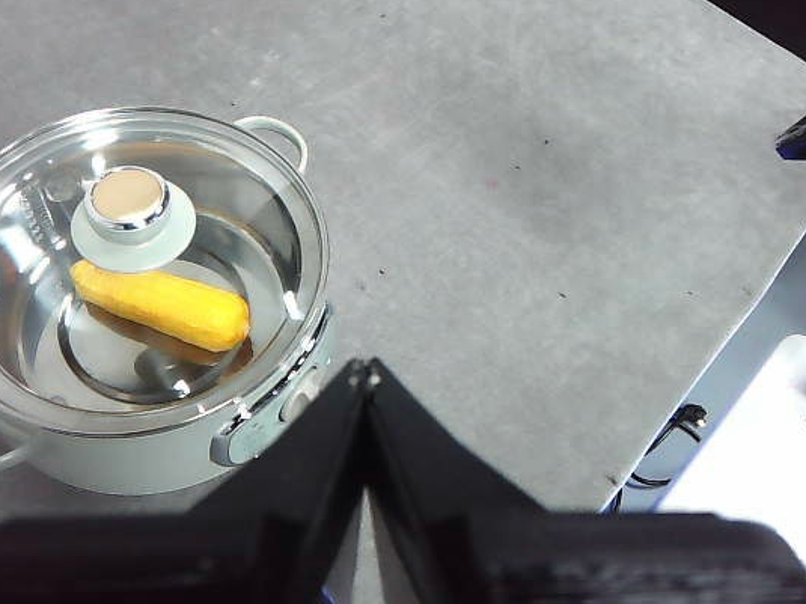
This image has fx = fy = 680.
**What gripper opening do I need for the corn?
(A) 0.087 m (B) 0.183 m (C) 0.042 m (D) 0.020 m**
C

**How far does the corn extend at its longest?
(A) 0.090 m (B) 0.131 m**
B

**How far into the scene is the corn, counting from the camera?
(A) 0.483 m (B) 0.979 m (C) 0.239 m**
A

